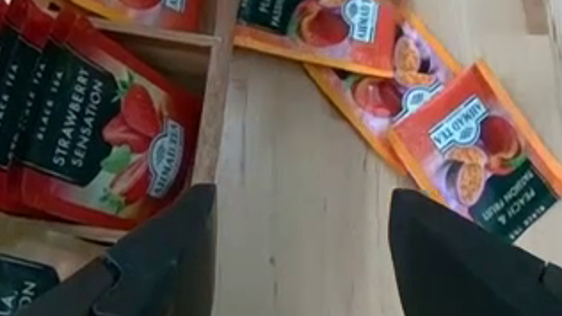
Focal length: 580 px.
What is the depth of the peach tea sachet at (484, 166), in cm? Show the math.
Physical size ≈ 7.5 cm
Edge pixels: (432, 98), (528, 225)
Size in the image = √((528 - 432)² + (225 - 98)²) = 159 px
Distance = focal length × physical size / size in the image = 580 × 7.5 / 159 = 27.4 cm
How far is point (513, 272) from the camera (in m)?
0.07
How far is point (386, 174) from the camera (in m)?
0.27
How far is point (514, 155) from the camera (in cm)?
27.1
